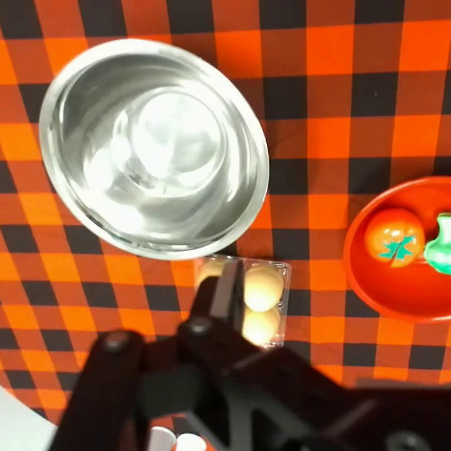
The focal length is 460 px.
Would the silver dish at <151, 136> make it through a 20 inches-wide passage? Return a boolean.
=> true
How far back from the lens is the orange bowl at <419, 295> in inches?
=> 19.5 inches or so.
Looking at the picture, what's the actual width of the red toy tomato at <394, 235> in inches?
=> It measures about 2.2 inches.
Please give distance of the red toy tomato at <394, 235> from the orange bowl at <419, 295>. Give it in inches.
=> My estimate is 3.7 inches.
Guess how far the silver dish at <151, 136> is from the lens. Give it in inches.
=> Close to 17.8 inches.
